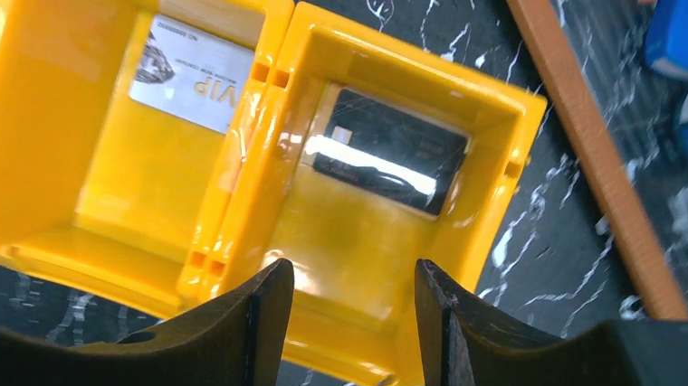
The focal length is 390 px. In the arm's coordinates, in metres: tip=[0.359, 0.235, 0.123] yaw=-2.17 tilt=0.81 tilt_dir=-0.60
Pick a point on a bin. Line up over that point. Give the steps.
Bin: at (353, 217)
Spot straight below the gripper: (357, 238)
Gap right in the image ≈ -0.002 m
Gap up in the image ≈ 0.014 m
Image right, in the arm's axes = (cos(yaw), sin(yaw)) = (cos(-2.17), sin(-2.17)) = (-0.564, -0.826)
Image up, in the arm's axes = (-sin(yaw), cos(yaw)) = (0.826, -0.564)
Move = gap right × image right + gap up × image up = -0.002 × (-0.564, -0.826) + 0.014 × (0.826, -0.564) = (0.013, -0.006) m
Target = tip + move = (0.359, 0.235) + (0.013, -0.006) = (0.372, 0.229) m
Length of the move = √(0.013² + (-0.006)²) = 0.014 m
Lined up already (within 0.02 m)? 0.014 < 0.02, so yes
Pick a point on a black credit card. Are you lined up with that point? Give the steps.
Black credit card: at (388, 153)
Spot straight below the gripper: (357, 238)
Gap right in the image ≈ 0.021 m
Gap up in the image ≈ 0.054 m
Image right, in the arm's axes = (cos(yaw), sin(yaw)) = (cos(-2.17), sin(-2.17)) = (-0.564, -0.826)
Image up, in the arm's axes = (-sin(yaw), cos(yaw)) = (0.826, -0.564)
Move = gap right × image right + gap up × image up = 0.021 × (-0.564, -0.826) + 0.054 × (0.826, -0.564) = (0.033, -0.048) m
Target = tip + move = (0.359, 0.235) + (0.033, -0.048) = (0.392, 0.187) m
Length of the move = √(0.033² + (-0.048)²) = 0.058 m
Lined up (within 0.02 m)? 0.058 ≥ 0.02, so no
